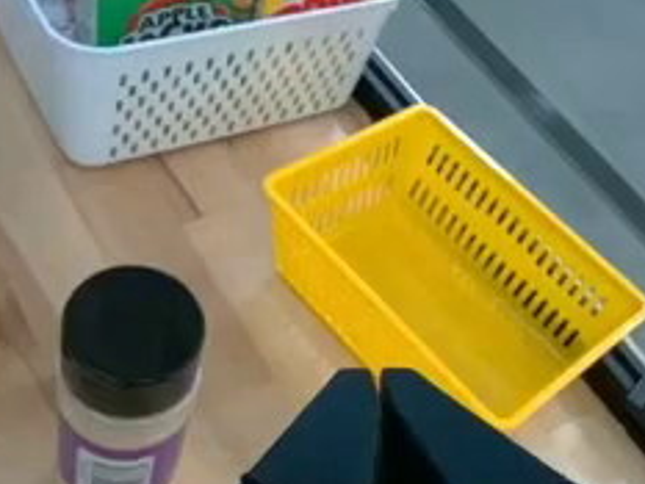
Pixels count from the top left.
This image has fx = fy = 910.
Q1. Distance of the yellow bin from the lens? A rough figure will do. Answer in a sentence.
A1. The distance from the camera to the yellow bin is 0.46 metres.

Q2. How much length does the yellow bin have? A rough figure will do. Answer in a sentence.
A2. Taking its longest dimension, the yellow bin measures about 0.16 metres.

